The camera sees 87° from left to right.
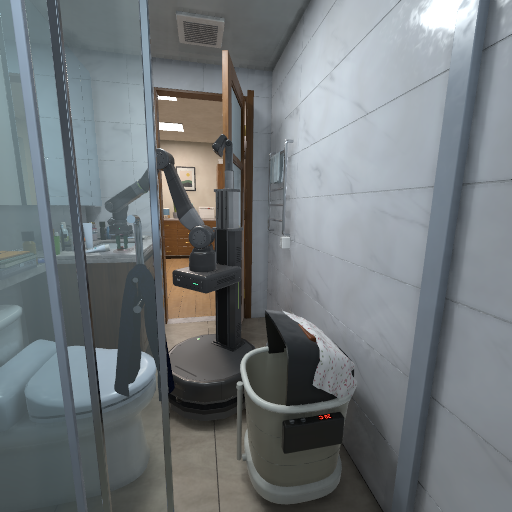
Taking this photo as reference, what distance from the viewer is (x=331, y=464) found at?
102.1 centimetres

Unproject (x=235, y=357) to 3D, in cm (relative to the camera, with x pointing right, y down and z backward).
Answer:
(-12.0, 59.6, -156.1)

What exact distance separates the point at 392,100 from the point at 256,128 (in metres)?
1.69

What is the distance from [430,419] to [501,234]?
0.56m

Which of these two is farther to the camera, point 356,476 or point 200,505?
point 356,476

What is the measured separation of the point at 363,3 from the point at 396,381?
1.44 meters

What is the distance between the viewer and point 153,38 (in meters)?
1.91

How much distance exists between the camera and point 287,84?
195.9 centimetres

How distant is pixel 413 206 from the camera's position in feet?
2.71

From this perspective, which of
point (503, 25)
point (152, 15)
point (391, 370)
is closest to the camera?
point (503, 25)

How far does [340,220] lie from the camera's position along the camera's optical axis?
126.0cm

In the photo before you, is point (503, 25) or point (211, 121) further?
point (211, 121)

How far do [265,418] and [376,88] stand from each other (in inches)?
49.73

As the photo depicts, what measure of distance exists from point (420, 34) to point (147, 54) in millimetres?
792

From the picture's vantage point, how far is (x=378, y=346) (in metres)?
1.01

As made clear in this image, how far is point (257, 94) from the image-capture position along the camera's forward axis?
2.35 m

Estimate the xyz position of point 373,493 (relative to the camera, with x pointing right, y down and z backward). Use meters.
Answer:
(0.468, 0.945, -1.058)

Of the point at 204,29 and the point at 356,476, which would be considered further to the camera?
the point at 204,29

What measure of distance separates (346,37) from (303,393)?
4.852ft

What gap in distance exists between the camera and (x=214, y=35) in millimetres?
1822

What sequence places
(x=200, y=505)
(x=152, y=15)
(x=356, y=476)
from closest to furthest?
(x=200, y=505) → (x=356, y=476) → (x=152, y=15)

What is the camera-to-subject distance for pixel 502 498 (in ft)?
1.96

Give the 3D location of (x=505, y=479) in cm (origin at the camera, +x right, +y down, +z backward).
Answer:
(55.3, 49.6, -58.9)
